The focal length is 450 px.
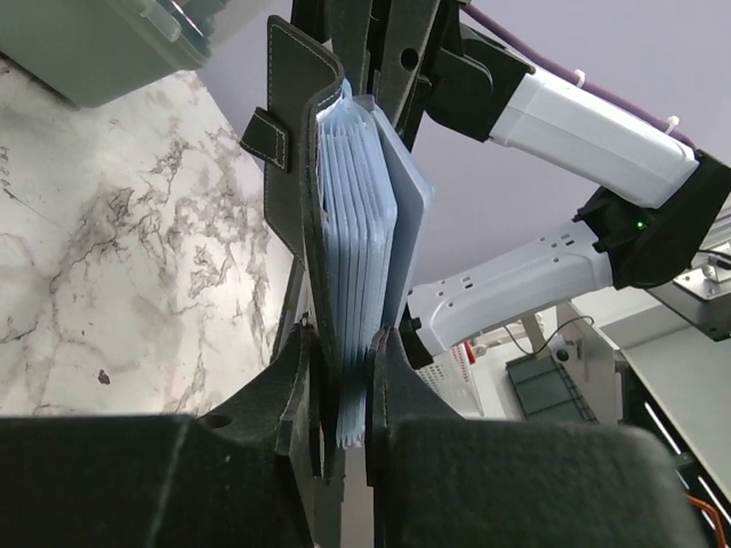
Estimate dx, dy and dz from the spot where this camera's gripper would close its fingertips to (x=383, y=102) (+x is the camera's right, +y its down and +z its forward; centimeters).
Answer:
(1.3, -9.3, 3.8)

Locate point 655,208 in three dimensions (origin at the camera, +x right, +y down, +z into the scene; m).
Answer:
(0.245, -0.061, 0.380)

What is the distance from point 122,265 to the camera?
0.32 m

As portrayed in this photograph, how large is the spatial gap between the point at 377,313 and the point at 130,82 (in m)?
0.32

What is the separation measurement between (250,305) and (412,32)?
1.137 ft

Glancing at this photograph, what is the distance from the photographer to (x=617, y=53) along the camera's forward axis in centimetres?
57.7

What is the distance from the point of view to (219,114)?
611 millimetres

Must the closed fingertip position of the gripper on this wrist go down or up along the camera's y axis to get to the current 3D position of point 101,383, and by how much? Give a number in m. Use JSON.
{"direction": "down", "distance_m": 0.044}

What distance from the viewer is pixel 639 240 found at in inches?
15.39

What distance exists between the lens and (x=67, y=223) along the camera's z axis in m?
0.29

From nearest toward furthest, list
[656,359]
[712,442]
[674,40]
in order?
[674,40], [712,442], [656,359]

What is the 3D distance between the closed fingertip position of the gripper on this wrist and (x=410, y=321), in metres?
0.32

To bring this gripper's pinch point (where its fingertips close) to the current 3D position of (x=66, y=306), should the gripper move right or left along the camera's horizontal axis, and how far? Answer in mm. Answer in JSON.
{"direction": "left", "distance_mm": 176}

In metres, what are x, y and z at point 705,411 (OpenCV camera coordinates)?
(1.833, 0.720, 2.414)

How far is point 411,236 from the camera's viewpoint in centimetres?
11.7

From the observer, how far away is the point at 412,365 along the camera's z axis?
0.47 metres

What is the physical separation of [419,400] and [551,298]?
1.279ft

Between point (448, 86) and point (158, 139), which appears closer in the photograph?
point (448, 86)

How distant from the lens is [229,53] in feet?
2.00

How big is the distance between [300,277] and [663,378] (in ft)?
9.10

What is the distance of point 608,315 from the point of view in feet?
9.58

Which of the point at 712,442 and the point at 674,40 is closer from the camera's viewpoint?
the point at 674,40

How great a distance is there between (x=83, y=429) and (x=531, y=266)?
0.44 m

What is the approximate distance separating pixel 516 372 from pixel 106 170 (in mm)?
2751

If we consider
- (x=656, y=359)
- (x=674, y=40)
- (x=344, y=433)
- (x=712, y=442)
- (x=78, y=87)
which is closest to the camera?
(x=344, y=433)

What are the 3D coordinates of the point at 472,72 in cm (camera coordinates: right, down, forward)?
(6.5, -13.1, 28.1)

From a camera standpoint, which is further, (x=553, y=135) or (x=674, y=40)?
(x=674, y=40)
